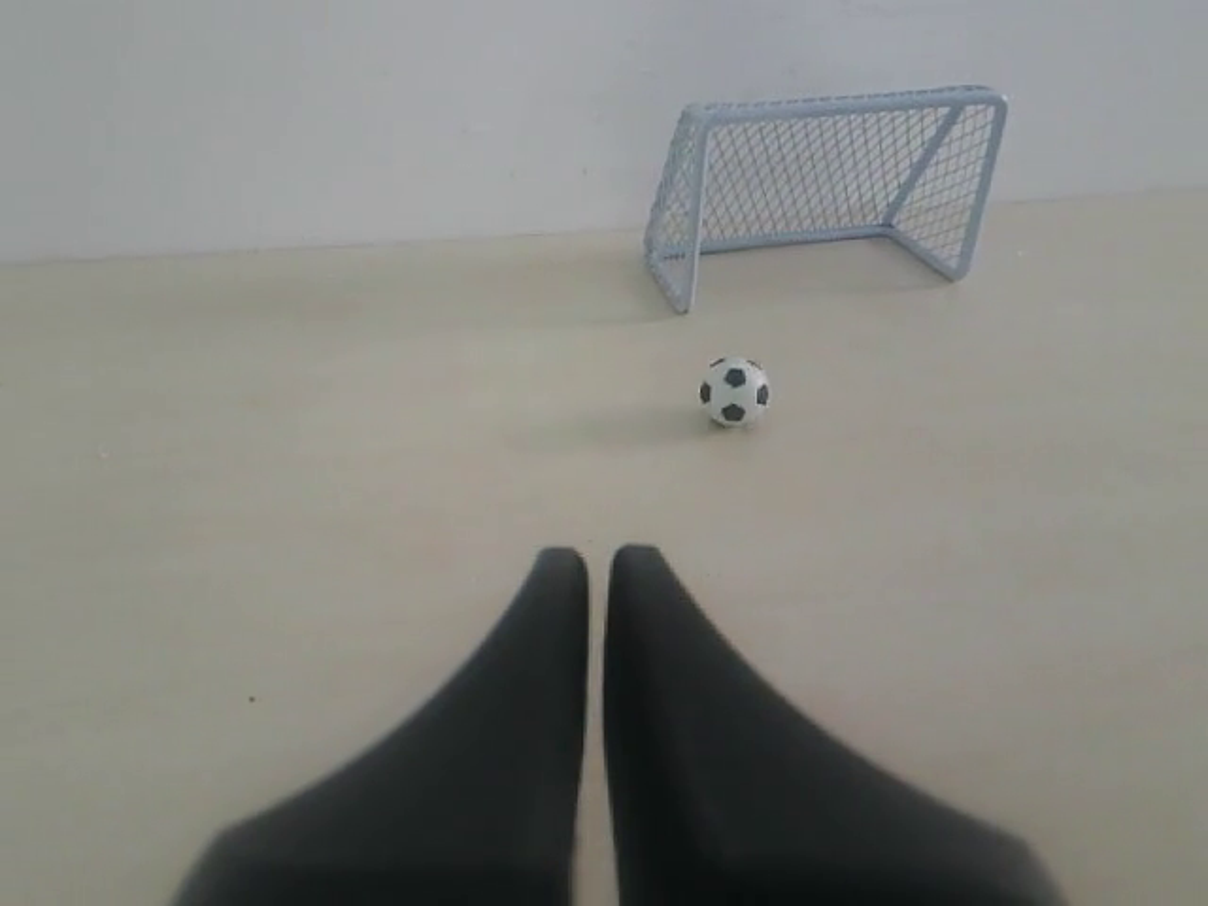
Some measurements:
Is the breadth of the ball smaller than 8 centimetres? Write 1 for yes and 0 for no.
=> 1
Which object, the ball or the goal, has more distance to the camera?
=> the goal
